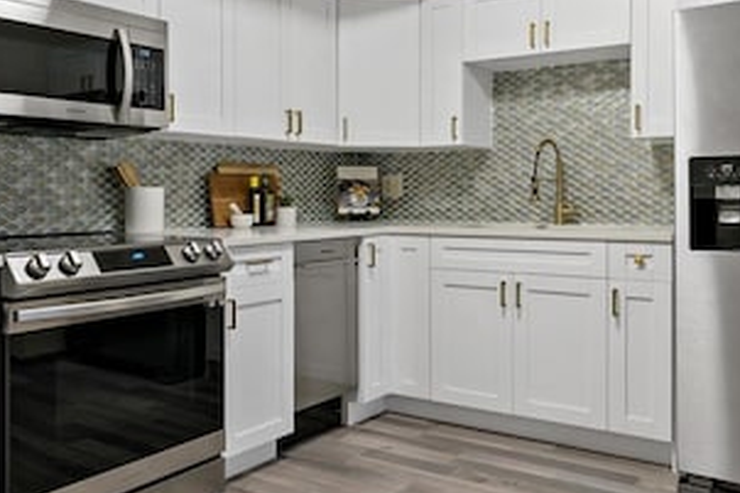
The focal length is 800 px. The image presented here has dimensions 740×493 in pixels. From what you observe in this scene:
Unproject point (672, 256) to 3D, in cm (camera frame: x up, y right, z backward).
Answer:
(-3, 123, -326)

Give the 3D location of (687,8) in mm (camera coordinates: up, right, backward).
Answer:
(886, 1179, -2935)

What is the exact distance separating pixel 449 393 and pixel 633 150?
58.6 inches

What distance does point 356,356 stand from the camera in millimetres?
3853

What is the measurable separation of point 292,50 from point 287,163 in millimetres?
664

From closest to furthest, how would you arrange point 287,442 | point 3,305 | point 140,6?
point 3,305 < point 140,6 < point 287,442

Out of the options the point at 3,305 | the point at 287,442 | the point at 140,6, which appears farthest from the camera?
the point at 287,442

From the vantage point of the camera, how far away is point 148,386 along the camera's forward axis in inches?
106

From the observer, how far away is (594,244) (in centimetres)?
341

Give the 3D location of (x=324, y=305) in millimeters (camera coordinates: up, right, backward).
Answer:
(-263, -207, -3667)

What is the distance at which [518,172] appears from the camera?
428 cm

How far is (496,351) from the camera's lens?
147 inches

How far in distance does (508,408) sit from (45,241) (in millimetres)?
2146

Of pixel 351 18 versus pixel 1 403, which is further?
pixel 351 18

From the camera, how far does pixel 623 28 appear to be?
3624 mm

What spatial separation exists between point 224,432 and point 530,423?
148 cm

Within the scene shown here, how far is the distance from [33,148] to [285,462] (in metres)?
1.62

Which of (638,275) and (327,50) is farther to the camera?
(327,50)

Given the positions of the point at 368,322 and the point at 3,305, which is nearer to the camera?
the point at 3,305

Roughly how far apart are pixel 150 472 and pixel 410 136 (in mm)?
2226

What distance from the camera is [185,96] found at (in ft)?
10.8

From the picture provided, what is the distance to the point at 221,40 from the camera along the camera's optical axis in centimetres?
345

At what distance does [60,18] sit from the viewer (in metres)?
2.57
